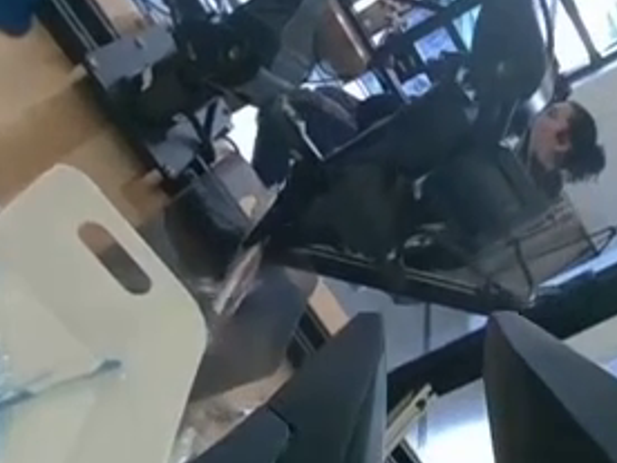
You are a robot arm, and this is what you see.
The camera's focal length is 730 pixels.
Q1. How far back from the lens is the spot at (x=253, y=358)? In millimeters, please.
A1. 581 mm

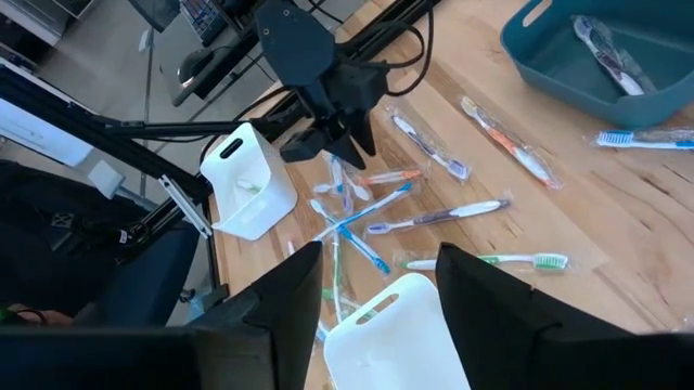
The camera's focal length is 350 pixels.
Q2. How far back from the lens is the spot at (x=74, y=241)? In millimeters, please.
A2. 712 mm

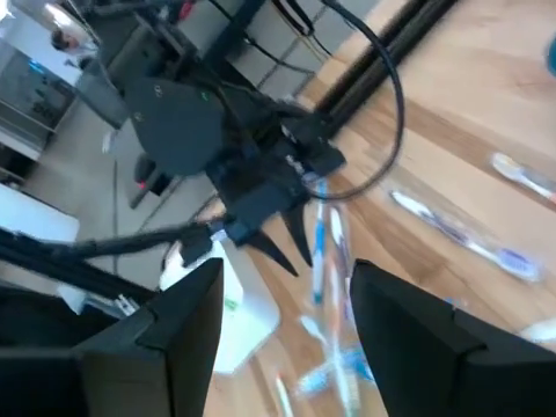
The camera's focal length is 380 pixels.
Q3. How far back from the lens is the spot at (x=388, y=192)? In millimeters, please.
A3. 484 mm

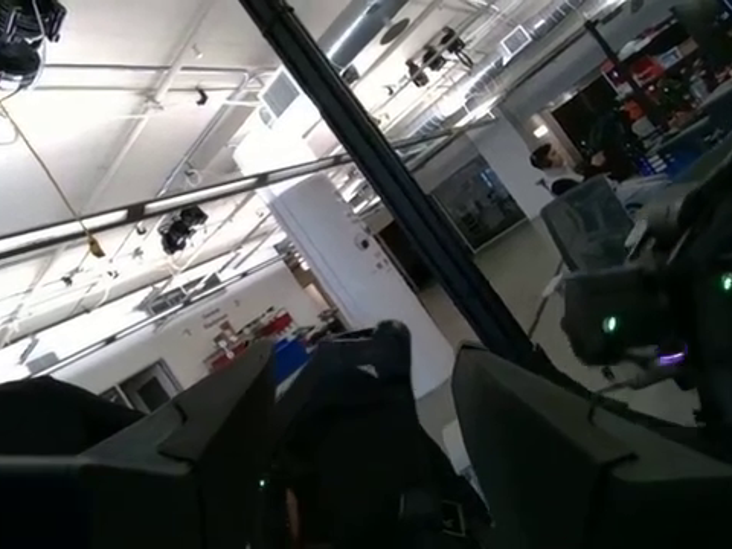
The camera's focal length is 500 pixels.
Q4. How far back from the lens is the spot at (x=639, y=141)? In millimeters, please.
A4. 4169 mm

